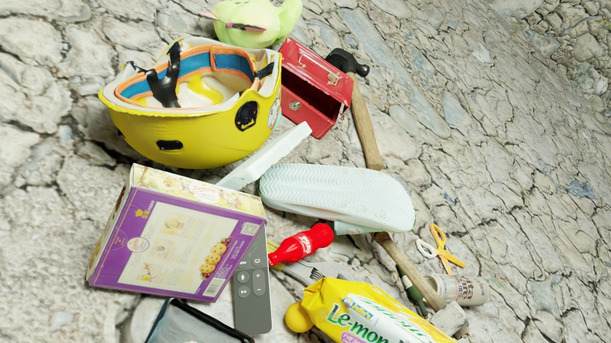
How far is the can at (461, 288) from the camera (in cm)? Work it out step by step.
Opposite edges: (427, 281), (489, 287)
Real span ≈ 10.8 cm
Span in pixels = √((489 − 427)² + (287 − 281)²) = 62 px
Focal length ≈ 510 px
Depth = focal length × real span ÷ span in pixels = 510 × 10.8 ÷ 62 = 88.8 cm
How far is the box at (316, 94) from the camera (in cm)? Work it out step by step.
Opposite edges: (278, 51), (351, 102)
Real span ≈ 16.3 cm
Span in pixels = √((351 − 278)² + (102 − 51)²) = 89 px
Depth = focal length × real span ÷ span in pixels = 510 × 16.3 ÷ 89 = 93.4 cm
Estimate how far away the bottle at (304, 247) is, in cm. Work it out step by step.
Opposite edges: (268, 262), (333, 230)
Real span ≈ 10.0 cm
Span in pixels = √((333 − 268)² + (262 − 230)²) = 72 px
Depth = focal length × real span ÷ span in pixels = 510 × 10.0 ÷ 72 = 70.8 cm
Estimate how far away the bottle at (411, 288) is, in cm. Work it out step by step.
Opposite edges: (396, 264), (426, 317)
Real span ≈ 10.1 cm
Span in pixels = √((426 − 396)² + (317 − 264)²) = 61 px
Depth = focal length × real span ÷ span in pixels = 510 × 10.1 ÷ 61 = 84.4 cm
